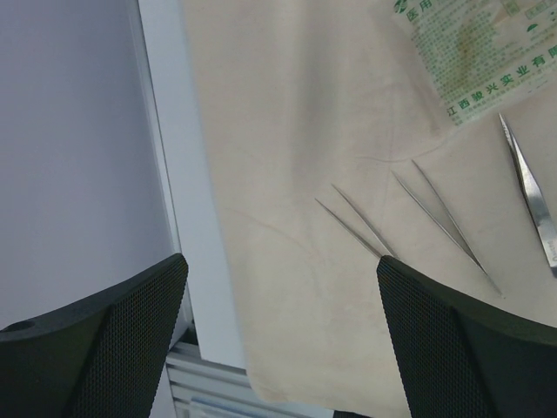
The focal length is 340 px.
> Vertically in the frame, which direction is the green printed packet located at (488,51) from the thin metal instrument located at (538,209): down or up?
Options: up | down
up
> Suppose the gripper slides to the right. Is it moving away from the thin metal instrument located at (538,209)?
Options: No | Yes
No
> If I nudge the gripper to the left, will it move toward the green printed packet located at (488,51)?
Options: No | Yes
No
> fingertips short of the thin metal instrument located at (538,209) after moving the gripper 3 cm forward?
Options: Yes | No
Yes
